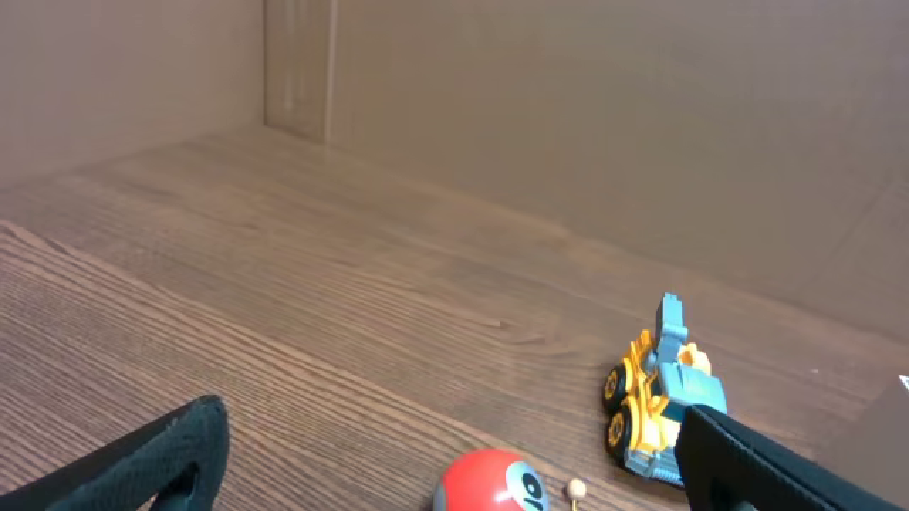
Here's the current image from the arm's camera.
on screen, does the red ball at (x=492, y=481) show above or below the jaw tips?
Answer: below
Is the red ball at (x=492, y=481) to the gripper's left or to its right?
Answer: right
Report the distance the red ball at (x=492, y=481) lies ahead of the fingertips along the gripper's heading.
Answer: 7.5 cm
